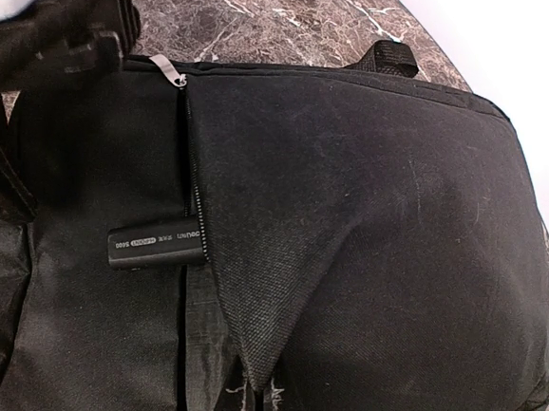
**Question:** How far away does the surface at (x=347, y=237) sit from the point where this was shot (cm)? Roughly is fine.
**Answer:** I'd say 15 cm.

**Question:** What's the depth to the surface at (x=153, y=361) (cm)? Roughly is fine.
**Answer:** Maybe 14 cm.

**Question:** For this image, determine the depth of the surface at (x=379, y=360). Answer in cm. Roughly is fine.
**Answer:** It's roughly 14 cm from the lens.

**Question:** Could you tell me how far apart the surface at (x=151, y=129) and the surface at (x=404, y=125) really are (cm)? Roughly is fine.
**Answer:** Roughly 15 cm.

